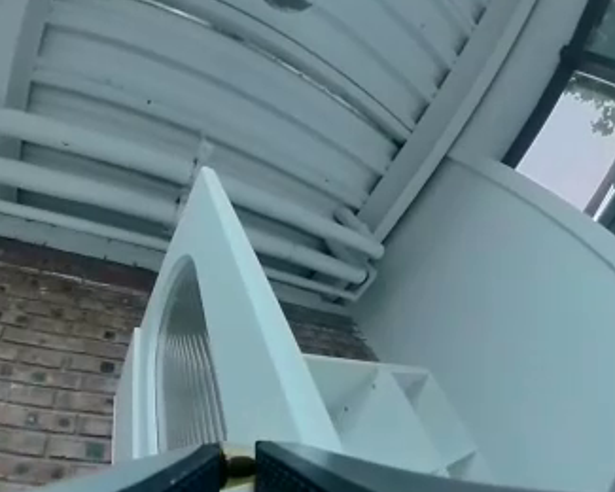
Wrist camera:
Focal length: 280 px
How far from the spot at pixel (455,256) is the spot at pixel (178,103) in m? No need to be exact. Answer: 1.5 meters
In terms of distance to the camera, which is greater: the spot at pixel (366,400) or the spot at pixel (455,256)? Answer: The spot at pixel (455,256)
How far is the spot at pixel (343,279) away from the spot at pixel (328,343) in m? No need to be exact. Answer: 0.3 meters
